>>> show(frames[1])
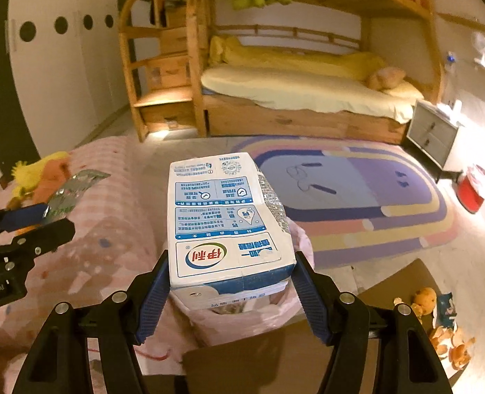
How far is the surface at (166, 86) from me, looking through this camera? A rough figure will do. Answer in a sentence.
The surface at (166, 86) sits 1401 millimeters from the camera.
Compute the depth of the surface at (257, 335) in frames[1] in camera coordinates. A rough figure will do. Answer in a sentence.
Seen from the camera, the surface at (257, 335) in frames[1] lies at a depth of 241 millimeters.
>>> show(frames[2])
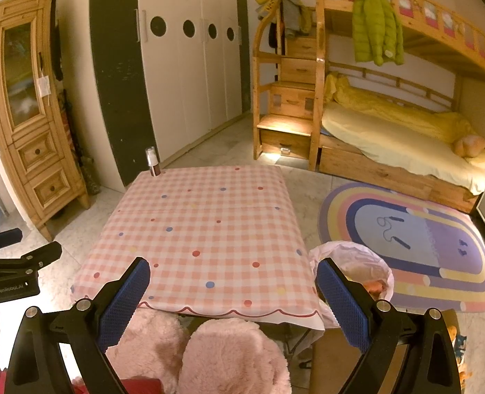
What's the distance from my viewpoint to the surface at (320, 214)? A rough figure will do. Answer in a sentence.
From the lens, the surface at (320, 214) is about 1105 millimeters away.
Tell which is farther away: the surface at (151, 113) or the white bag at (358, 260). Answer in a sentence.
For the surface at (151, 113) versus the white bag at (358, 260), the deeper object is the surface at (151, 113).
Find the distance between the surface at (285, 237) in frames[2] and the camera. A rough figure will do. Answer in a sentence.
The distance between the lens and the surface at (285, 237) in frames[2] is 423 millimeters.
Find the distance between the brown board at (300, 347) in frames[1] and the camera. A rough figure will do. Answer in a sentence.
From the look of it, the brown board at (300, 347) in frames[1] is 220 millimeters from the camera.
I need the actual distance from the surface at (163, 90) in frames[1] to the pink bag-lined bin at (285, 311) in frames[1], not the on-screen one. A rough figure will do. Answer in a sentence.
The real-world distance between the surface at (163, 90) in frames[1] and the pink bag-lined bin at (285, 311) in frames[1] is approximately 1582 millimeters.
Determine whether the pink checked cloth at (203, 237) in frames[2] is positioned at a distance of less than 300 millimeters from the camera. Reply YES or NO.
NO
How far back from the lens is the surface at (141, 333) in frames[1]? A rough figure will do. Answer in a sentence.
Along the camera's viewing axis, the surface at (141, 333) in frames[1] is 59 millimeters out.
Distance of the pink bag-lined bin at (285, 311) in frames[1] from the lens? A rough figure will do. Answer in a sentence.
Seen from the camera, the pink bag-lined bin at (285, 311) in frames[1] lies at a depth of 277 millimeters.
